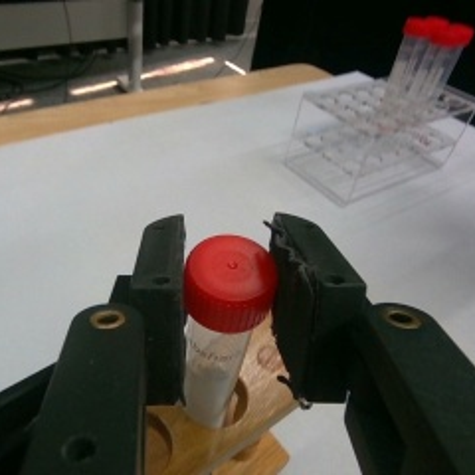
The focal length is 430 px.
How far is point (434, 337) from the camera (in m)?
0.066
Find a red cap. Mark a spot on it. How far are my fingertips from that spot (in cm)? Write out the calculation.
Where the fingertips would meet: pixel (224, 266), depth ≈ 11.4 cm
Red cap: pixel (230, 266), depth ≈ 8.4 cm
Forward = object depth - fingertip depth = 8.4 - 11.4 = -3.0 cm
Right of the fingertips ≈ -0.1 cm
Down from the fingertips ≈ -0.2 cm
Straight-line distance = sqrt(forward^2 + right^2 + down^2) = sqrt((-3.0)^2 + (-0.1)^2 + (-0.2)^2) = 3.0 cm
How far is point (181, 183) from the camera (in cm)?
38.1
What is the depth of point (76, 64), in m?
2.132
